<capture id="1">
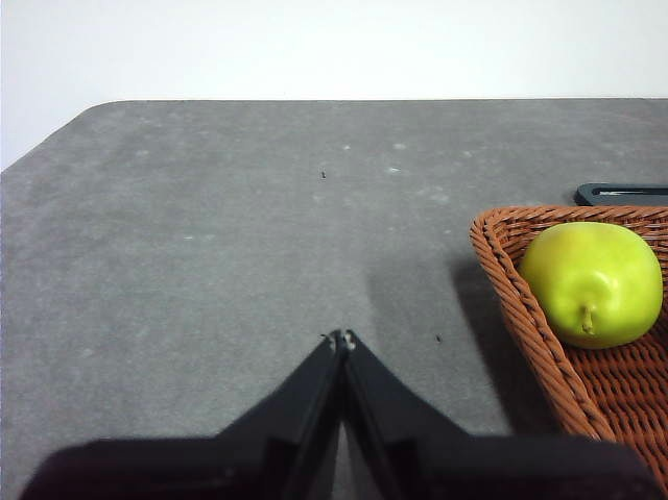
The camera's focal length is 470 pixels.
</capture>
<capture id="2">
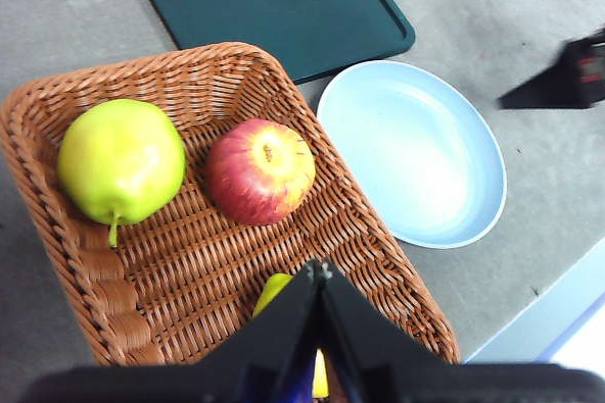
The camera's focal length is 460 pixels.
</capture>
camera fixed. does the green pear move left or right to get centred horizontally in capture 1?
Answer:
left
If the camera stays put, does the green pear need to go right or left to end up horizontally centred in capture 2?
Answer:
right
